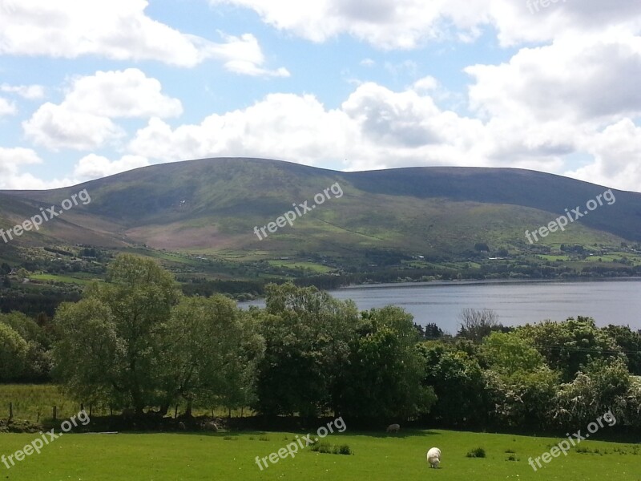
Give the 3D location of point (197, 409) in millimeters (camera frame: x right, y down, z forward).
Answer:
(-9797, 13435, 47188)

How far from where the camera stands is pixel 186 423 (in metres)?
42.8

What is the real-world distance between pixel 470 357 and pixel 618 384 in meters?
18.7

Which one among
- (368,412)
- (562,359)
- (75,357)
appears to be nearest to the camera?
(75,357)

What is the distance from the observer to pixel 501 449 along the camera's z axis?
39531mm

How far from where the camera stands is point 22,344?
71875 mm

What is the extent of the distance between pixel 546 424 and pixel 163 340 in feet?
112

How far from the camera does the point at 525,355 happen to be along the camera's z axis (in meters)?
65.3

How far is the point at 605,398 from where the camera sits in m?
50.6

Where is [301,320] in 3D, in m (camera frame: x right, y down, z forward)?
(-1.65, 6.98, 51.84)

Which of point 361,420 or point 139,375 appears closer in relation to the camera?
point 139,375

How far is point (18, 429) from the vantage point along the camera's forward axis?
35.8m

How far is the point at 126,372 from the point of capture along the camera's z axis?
42031 millimetres

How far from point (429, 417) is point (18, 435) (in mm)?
35329

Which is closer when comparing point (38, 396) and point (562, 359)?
point (38, 396)

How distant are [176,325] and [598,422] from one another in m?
36.2

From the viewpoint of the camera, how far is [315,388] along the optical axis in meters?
47.5

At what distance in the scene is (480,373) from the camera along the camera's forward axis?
5497 cm

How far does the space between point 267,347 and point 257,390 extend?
362 cm

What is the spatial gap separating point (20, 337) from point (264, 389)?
132ft

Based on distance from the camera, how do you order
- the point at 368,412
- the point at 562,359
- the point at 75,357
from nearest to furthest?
the point at 75,357 → the point at 368,412 → the point at 562,359

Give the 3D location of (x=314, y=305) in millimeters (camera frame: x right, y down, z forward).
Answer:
(-540, 5870, 53250)

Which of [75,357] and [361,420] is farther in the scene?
[361,420]
